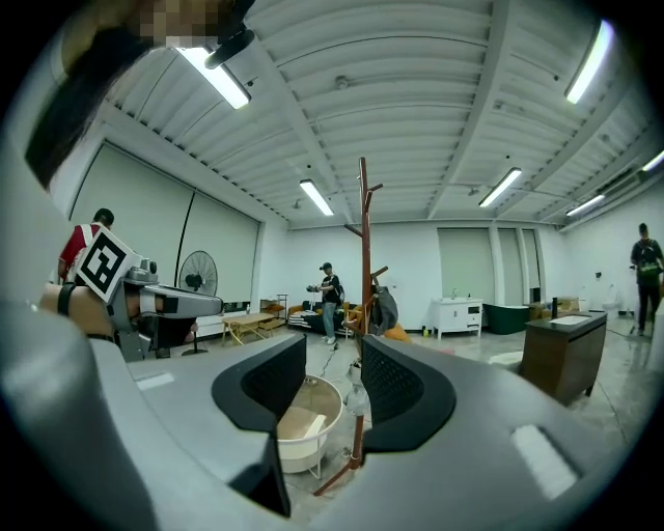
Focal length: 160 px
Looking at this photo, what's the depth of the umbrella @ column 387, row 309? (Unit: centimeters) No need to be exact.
53 cm.
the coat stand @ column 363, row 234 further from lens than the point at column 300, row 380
Yep.
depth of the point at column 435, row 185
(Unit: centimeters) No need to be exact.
238 cm.
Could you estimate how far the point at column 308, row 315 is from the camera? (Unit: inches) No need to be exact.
128 in.
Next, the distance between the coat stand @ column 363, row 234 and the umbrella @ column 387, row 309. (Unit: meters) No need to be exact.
0.30 m.
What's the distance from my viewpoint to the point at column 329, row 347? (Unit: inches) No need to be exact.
97 in.
